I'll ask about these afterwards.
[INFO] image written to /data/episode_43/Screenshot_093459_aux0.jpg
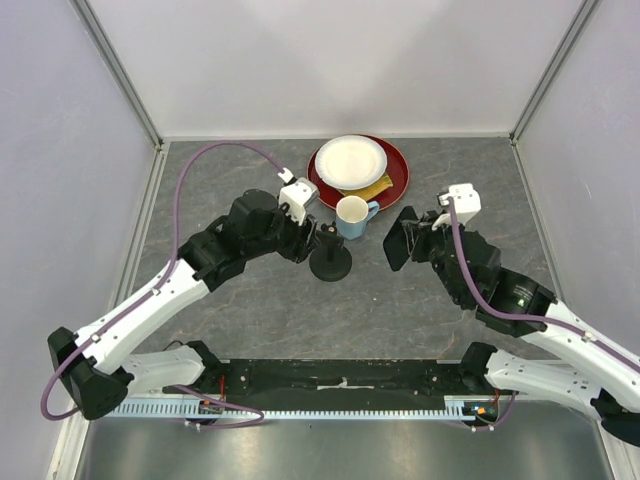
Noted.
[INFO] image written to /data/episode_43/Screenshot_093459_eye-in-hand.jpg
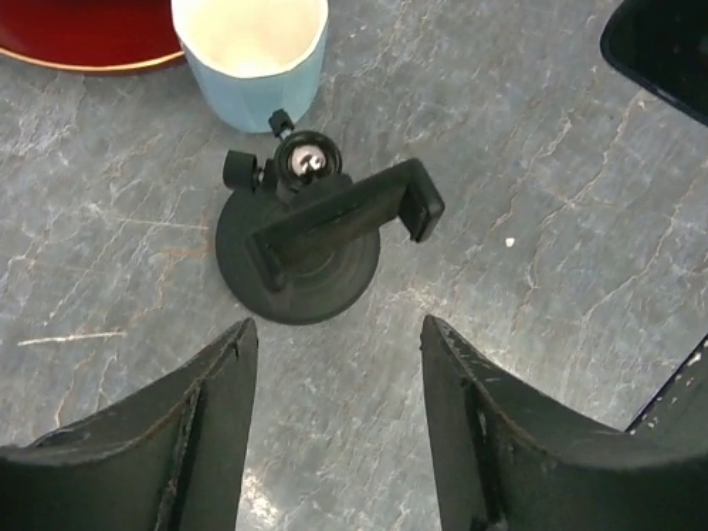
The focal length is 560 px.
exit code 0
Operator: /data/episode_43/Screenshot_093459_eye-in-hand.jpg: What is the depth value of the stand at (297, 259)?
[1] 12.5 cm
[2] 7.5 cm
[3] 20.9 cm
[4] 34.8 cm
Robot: [3] 20.9 cm
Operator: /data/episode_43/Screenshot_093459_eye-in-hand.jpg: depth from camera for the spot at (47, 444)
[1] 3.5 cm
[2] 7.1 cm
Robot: [2] 7.1 cm
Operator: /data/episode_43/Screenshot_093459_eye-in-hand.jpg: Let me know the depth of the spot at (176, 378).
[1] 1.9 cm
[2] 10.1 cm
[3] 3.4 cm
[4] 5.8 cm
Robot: [2] 10.1 cm
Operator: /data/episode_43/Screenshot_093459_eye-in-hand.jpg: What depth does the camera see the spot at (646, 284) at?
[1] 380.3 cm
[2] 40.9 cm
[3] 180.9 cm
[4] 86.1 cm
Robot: [2] 40.9 cm
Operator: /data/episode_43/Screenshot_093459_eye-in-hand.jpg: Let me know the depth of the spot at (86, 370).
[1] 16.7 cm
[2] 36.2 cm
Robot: [2] 36.2 cm
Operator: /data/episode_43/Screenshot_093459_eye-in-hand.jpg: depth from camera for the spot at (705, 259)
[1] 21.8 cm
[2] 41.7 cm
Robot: [2] 41.7 cm
